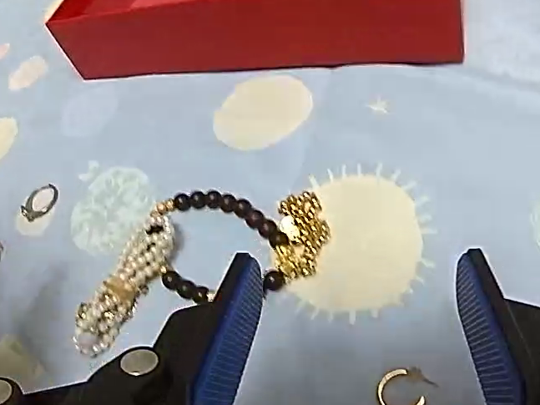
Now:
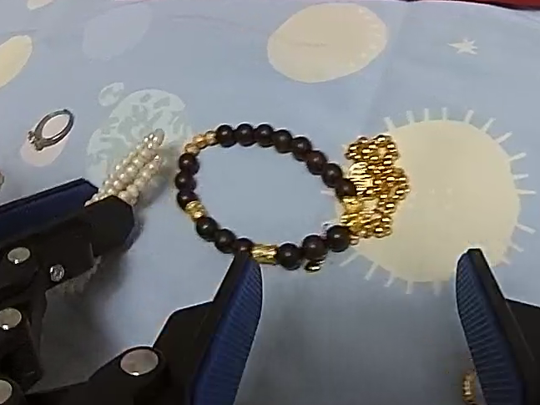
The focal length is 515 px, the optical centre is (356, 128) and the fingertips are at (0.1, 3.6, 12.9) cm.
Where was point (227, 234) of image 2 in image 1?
[187, 283]
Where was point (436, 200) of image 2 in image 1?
[352, 244]
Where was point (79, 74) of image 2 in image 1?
[60, 152]
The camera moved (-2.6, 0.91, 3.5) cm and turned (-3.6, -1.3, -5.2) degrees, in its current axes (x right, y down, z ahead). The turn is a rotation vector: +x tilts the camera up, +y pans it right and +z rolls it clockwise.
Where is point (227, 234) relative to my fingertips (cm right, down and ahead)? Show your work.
In image 1: (187, 283)
Lens distortion: too large to triangulate
Depth by eye: about 16.3 cm
Right of the camera: about -4.2 cm
Down from the camera: about 3.5 cm
Offset = (right, down, depth) - fingertips = (-4.2, 3.5, 16.3) - (0.1, 3.6, 12.9) = (-4.3, -0.1, 3.4) cm
Between the fingers? no
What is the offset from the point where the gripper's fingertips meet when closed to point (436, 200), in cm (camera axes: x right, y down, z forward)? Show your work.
In image 1: (352, 244)
Lens distortion: small
Without the rotation = (352, 244) rotated by (3.6, 1.3, 5.2) degrees = (355, 210)
Shift in x = 355 - 436 = -81 px
Pixels from centre = 355 - 356 = -1 px
Depth = (focal length * move right - pixels from centre * move ahead) / shift = (515 * (-2.6) - (-1) * 3.5) / (-81) = (-1339 - (-3.5)) / (-81) = -1335.5 / (-81) = 16.5 cm
Right of the camera = (x - centre x) * depth / focal length = (436 - 356) * 16.5 / 515 = 2.6 cm
Down from the camera = (y - centre y) * depth / focal length = (200 - 128) * 16.5 / 515 = 2.3 cm
Offset = (right, down, depth) - fingertips = (2.6, 2.3, 16.5) - (0.1, 3.6, 12.9) = (2.5, -1.3, 3.6) cm
Between the fingers? no
